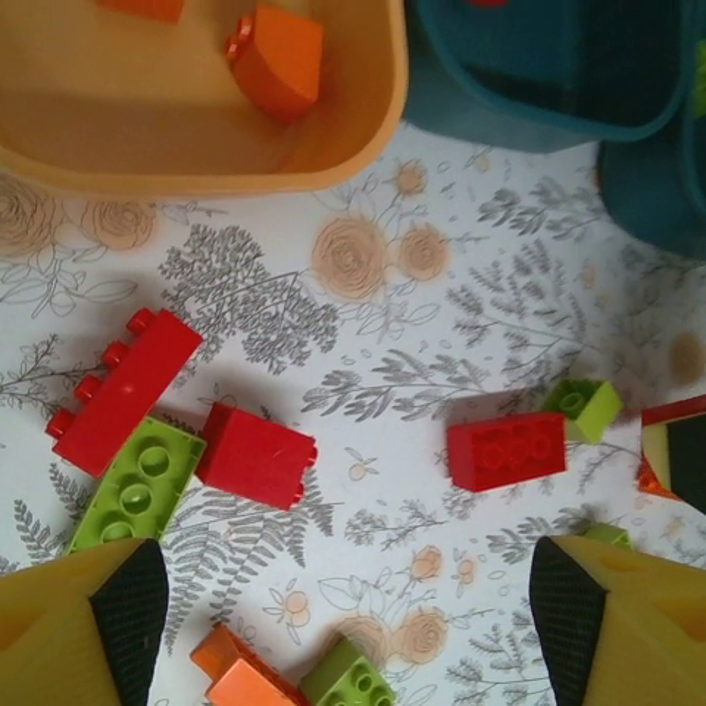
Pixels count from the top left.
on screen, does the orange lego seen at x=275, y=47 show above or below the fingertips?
above
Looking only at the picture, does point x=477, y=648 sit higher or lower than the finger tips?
lower
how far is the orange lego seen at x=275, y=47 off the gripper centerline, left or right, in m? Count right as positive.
-0.027
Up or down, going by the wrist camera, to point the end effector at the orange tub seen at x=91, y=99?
up
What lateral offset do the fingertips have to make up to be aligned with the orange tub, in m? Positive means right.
-0.100
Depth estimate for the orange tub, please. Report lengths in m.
0.226
